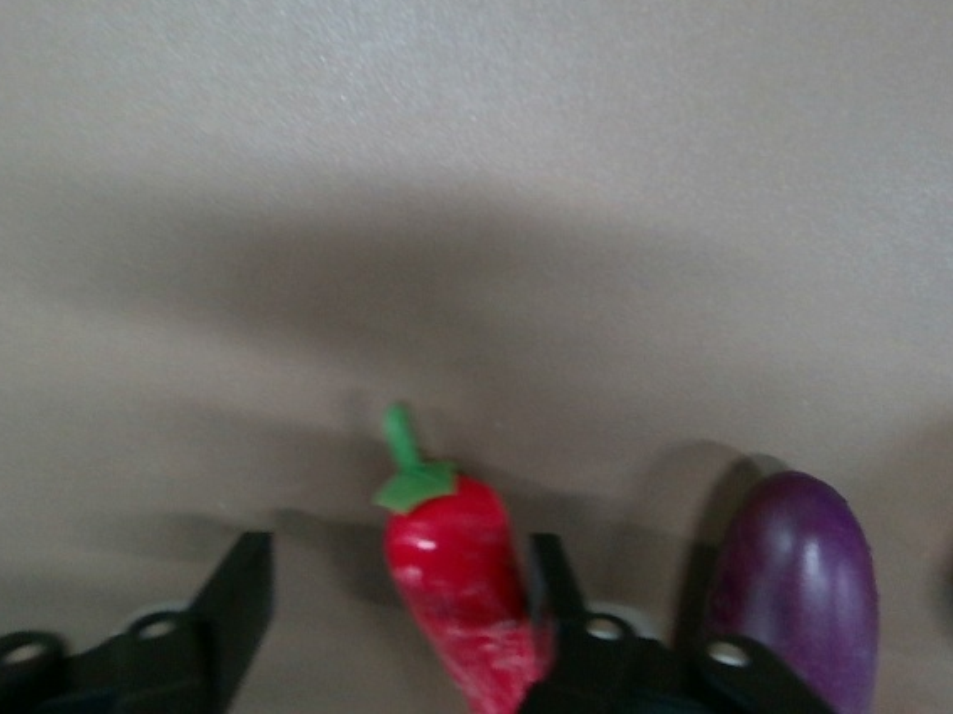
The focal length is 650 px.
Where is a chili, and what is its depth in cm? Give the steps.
Position in the image: (463, 588)
Opposite edges: (392, 576), (513, 542)
Apparent span = √((513 - 392)² + (576 - 542)²) = 126 px
Real span ≈ 2.9 cm
Depth = focal length × real span / apparent span = 650 × 2.9 / 126 = 15.0 cm
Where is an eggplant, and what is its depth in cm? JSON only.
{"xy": [805, 582], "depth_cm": 14.2}
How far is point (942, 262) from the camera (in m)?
0.153
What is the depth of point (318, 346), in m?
0.149
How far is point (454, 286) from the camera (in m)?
0.148
